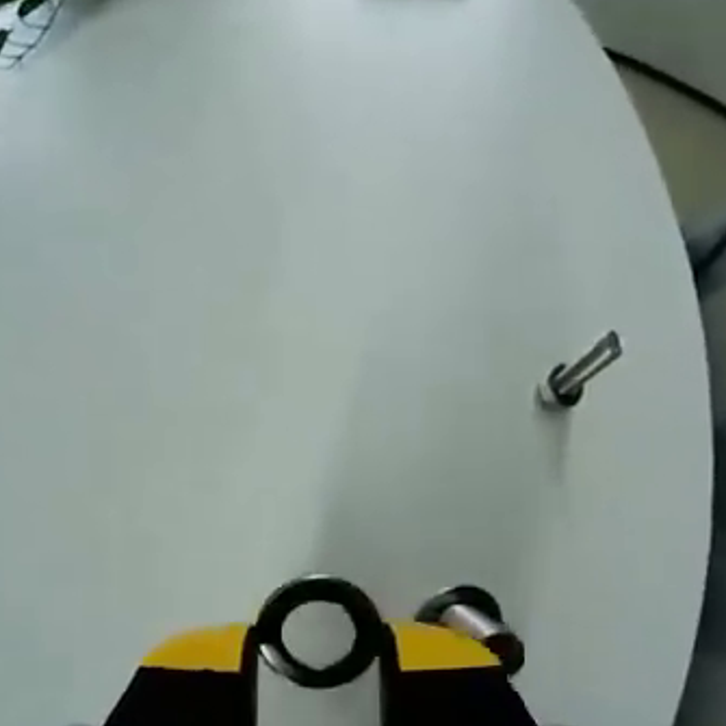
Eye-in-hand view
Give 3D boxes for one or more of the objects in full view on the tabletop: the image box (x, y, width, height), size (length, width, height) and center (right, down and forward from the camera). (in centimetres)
silver metal cylinder: [550, 332, 72, 65], [1.0, 0.9, 6.5], [9.0, 0.3, 18.0] cm
small metal peg: [537, 332, 85, 78], [1.8, 1.1, 6.5], [9.1, 0.4, 17.9] cm

